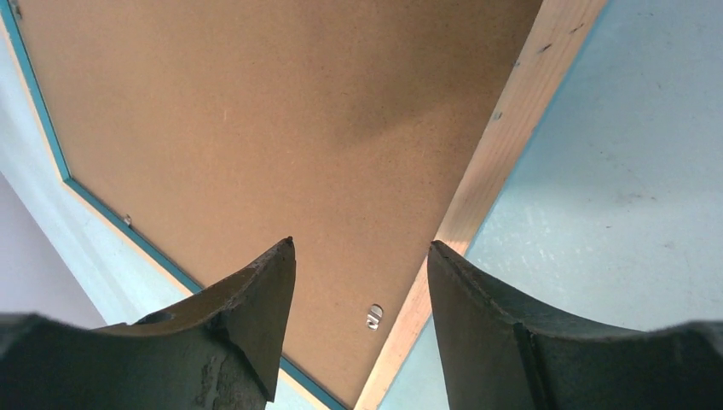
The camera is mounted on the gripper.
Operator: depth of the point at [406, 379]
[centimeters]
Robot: Looking through the camera, the point at [406, 379] is about 25 centimeters away.
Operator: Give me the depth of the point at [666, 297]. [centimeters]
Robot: Along the camera's viewing axis, the point at [666, 297] is 13 centimeters out.
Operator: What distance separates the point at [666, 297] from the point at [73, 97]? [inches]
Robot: The distance of the point at [666, 297] from the point at [73, 97] is about 18 inches.
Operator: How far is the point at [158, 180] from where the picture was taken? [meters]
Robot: The range from the camera to the point at [158, 180] is 0.31 meters.
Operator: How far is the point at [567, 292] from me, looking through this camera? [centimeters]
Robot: The z-distance from the camera to the point at [567, 292] is 15 centimeters.
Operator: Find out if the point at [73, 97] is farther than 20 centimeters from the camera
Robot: yes
